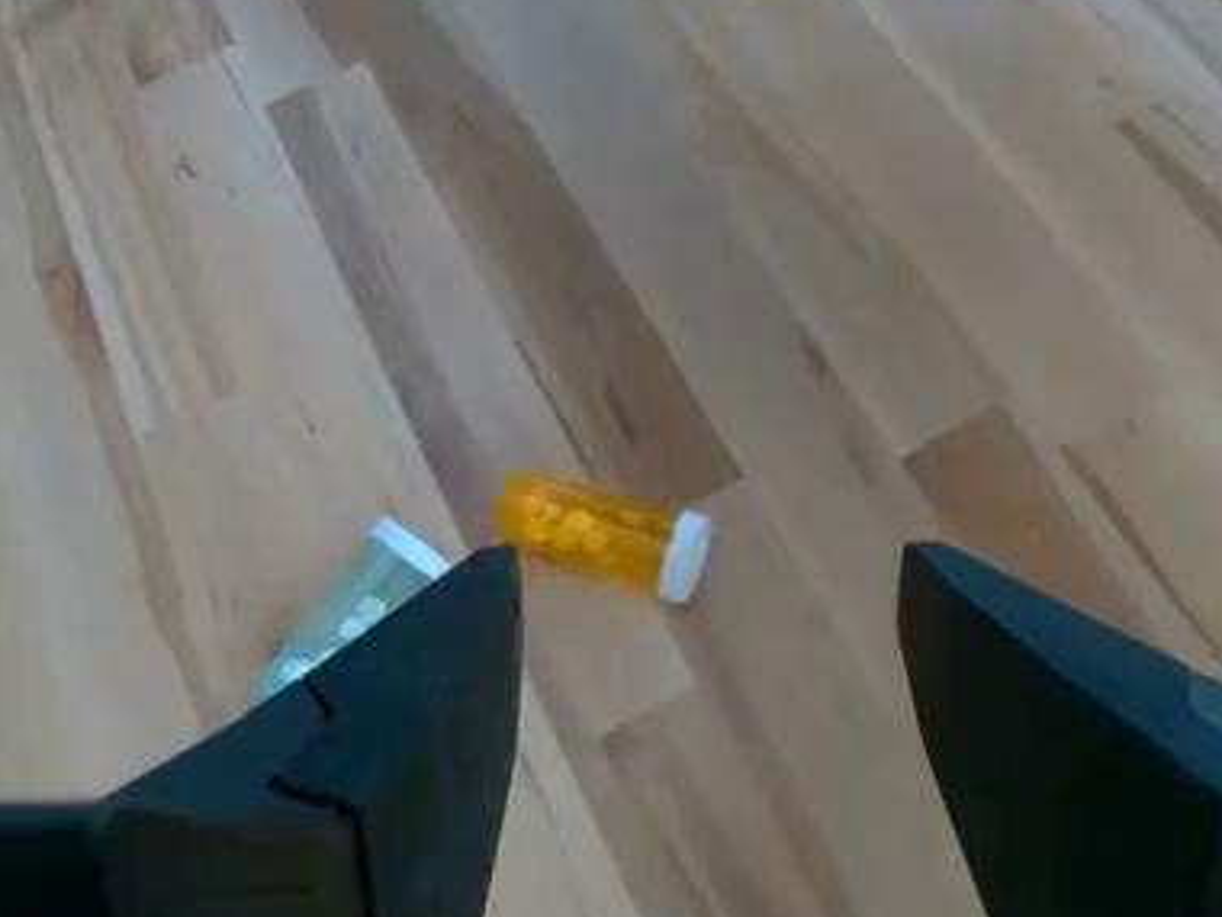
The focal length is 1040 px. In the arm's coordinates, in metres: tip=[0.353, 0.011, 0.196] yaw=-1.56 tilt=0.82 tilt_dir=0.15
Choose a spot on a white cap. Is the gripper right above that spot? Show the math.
White cap: pixel (683, 567)
Going straight down, the gripper lands at: (770, 788)
Offset right in the image ≈ -0.022 m
Offset up in the image ≈ 0.061 m
Image right, in the arm's axes = (cos(yaw), sin(yaw)) = (cos(-1.56), sin(-1.56)) = (0.011, -1.000)
Image up, in the arm's axes = (-sin(yaw), cos(yaw)) = (1.000, 0.011)
Move = offset right · image right + offset up · image up = -0.022 · (0.011, -1.000) + 0.061 · (1.000, 0.011) = (0.061, 0.023) m
New position = tip + move = (0.353, 0.011) + (0.061, 0.023) = (0.414, 0.034) m
Distance to move = √(0.061² + 0.023²) = 0.065 m
Lined up (within 0.02 m)? 0.065 ≥ 0.02, so no
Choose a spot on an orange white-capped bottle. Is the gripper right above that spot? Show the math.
Orange white-capped bottle: pixel (596, 532)
Going straight down, the gripper lands at: (770, 788)
Offset right in the image ≈ -0.048 m
Offset up in the image ≈ 0.074 m
Image right, in the arm's axes = (cos(yaw), sin(yaw)) = (cos(-1.56), sin(-1.56)) = (0.011, -1.000)
Image up, in the arm's axes = (-sin(yaw), cos(yaw)) = (1.000, 0.011)
Move = offset right · image right + offset up · image up = -0.048 · (0.011, -1.000) + 0.074 · (1.000, 0.011) = (0.073, 0.049) m
New position = tip + move = (0.353, 0.011) + (0.073, 0.049) = (0.426, 0.060) m
Distance to move = √(0.073² + 0.049²) = 0.088 m
Lined up (within 0.02 m)? 0.088 ≥ 0.02, so no
